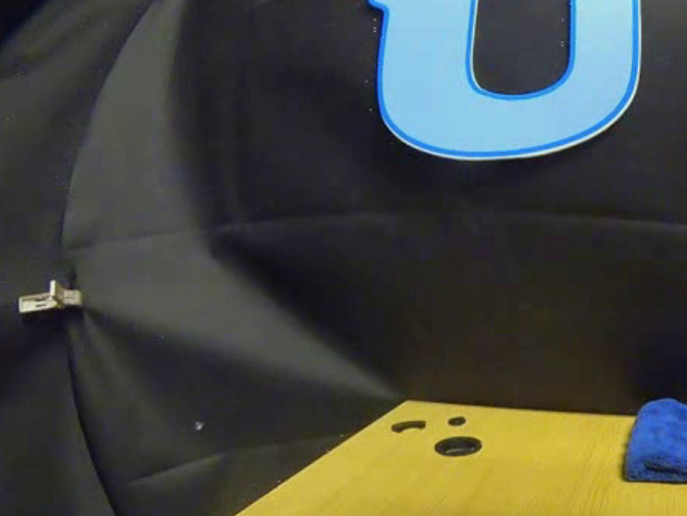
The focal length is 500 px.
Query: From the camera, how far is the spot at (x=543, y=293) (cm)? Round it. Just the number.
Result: 51
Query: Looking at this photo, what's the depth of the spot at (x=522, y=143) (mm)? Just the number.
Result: 487
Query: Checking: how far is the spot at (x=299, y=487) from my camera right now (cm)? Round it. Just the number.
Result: 46
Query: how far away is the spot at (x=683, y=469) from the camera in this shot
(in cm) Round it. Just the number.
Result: 31
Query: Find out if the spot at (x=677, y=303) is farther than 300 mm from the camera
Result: yep
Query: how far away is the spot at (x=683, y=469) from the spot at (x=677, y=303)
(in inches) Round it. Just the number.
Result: 8
